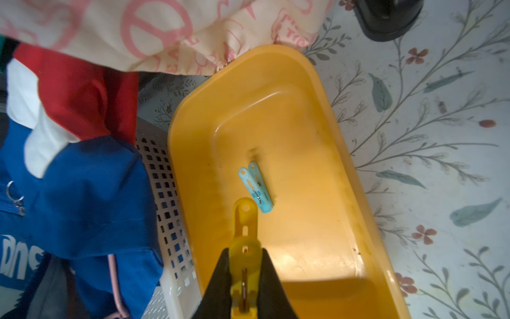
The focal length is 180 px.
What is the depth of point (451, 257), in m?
0.142
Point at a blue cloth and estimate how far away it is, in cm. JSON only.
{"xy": [89, 217], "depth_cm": 12.4}
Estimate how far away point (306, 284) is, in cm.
18.9
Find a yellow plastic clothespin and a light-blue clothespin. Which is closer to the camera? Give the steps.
Yellow plastic clothespin: at (245, 249), depth ≈ 7.6 cm
Light-blue clothespin: at (250, 175), depth ≈ 19.6 cm
Compare the depths: 7.6 < 19.6
Closer: yellow plastic clothespin
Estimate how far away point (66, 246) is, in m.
0.116
